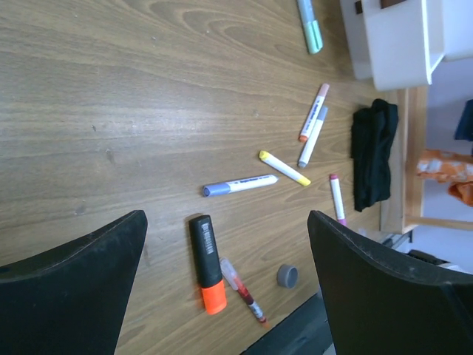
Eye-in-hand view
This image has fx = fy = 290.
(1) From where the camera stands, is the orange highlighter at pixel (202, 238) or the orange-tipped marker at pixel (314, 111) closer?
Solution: The orange highlighter is closer to the camera.
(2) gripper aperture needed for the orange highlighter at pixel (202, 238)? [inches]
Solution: Around 0.9 inches across.
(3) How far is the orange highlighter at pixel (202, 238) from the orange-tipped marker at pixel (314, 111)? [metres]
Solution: Just about 0.286 metres.
